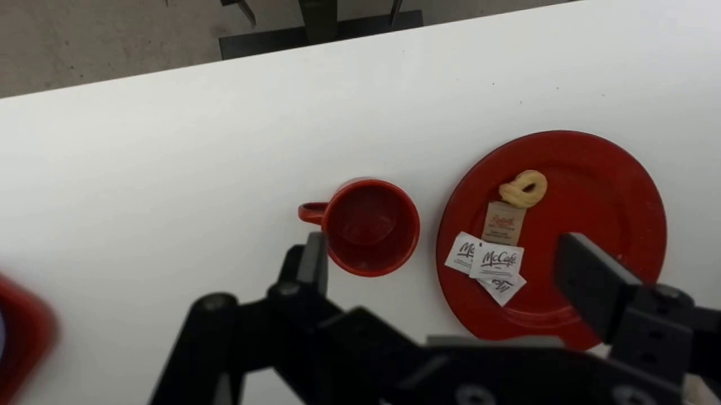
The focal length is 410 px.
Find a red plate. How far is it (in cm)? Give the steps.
Pixel: (599, 203)
Endpoints: (440, 225), (665, 250)
Size in the image = sqrt((665 - 440)**2 + (250 - 225)**2) = 226 px
Actual size ~ 26.4 cm
Distance from the camera = focal length * actual size / size in the image = 410 * 26.4 / 226 = 47.9 cm
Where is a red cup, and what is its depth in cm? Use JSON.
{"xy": [369, 221], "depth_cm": 45.6}
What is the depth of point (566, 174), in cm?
45.7
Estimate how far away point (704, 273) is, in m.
0.497
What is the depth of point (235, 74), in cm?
43.7
